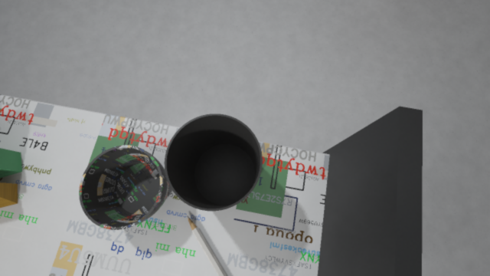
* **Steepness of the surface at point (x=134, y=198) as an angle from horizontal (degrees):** 0
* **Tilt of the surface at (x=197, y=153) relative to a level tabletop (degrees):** 89
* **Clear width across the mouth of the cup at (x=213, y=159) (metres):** 0.10
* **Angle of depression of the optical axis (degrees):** 76
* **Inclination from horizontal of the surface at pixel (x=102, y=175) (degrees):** 80
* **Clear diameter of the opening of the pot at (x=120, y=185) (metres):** 0.10
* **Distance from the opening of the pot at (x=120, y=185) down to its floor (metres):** 0.06
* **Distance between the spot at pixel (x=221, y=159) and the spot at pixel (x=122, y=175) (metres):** 0.15
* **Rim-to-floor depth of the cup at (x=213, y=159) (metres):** 0.13
